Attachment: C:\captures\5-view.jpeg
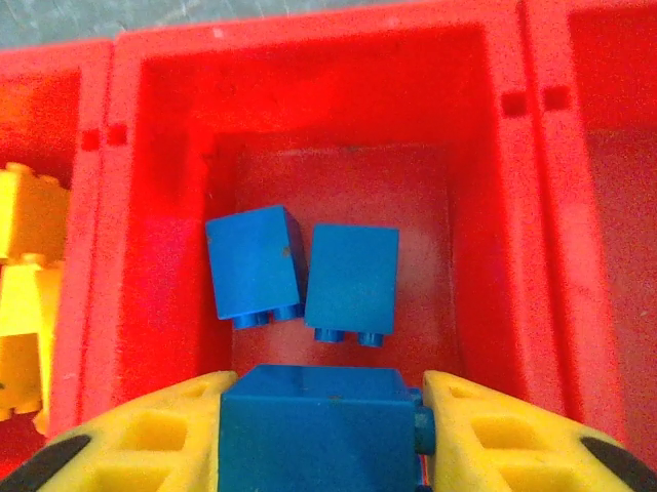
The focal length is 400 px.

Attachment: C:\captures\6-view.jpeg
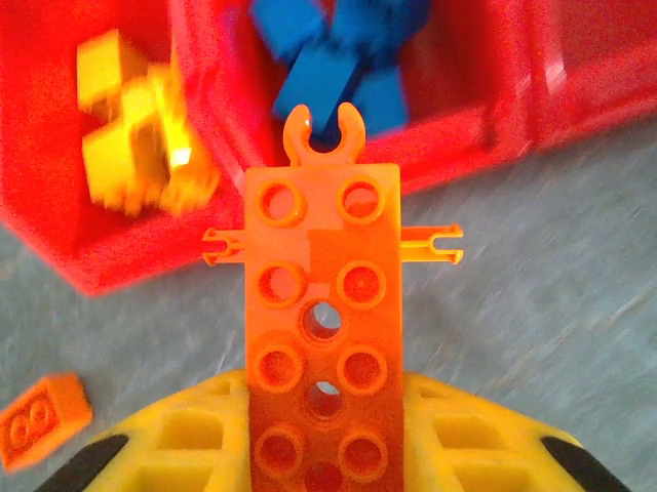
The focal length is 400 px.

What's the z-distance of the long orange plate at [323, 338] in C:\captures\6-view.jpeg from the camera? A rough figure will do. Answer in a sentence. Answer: The depth is 79 mm.
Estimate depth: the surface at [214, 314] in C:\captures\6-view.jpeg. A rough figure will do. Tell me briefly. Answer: 232 mm, roughly.
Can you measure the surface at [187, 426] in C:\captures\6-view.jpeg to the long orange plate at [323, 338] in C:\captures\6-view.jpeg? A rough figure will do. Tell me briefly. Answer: ~29 mm
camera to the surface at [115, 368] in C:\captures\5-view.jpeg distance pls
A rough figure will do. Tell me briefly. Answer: Depth: 105 mm.
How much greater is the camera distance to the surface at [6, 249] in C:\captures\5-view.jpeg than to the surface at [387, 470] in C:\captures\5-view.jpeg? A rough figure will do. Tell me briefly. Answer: Roughly 95 mm farther from the camera.
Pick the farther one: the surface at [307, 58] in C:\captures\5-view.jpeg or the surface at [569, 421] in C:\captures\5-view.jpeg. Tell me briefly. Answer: The surface at [307, 58] in C:\captures\5-view.jpeg, I'd say.
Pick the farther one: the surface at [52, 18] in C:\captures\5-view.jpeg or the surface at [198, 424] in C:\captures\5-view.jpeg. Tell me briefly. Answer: Looks like the surface at [52, 18] in C:\captures\5-view.jpeg.
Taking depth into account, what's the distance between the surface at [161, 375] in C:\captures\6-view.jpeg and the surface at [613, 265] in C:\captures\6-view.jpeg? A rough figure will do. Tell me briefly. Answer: Best guess: 243 mm.
